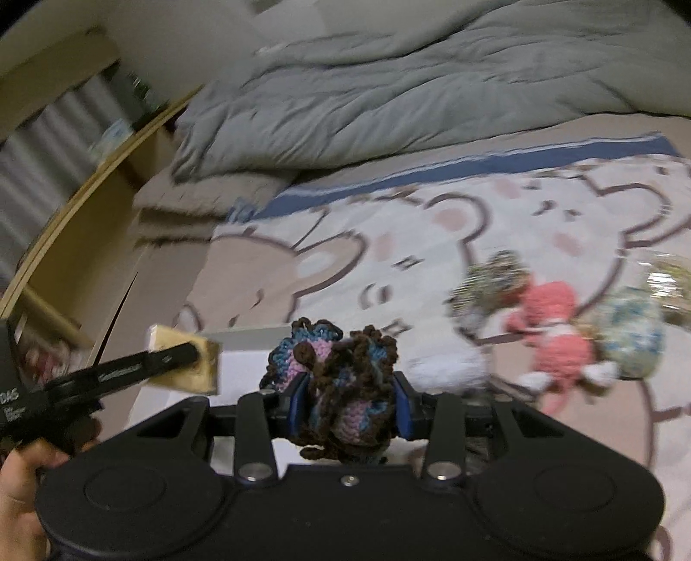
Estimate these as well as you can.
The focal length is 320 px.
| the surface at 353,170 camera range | 672 millimeters |
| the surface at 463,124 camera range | 564 millimeters |
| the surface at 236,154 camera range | 639 millimeters |
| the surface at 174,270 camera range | 711 millimeters |
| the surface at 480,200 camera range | 430 millimeters |
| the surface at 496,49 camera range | 560 millimeters |
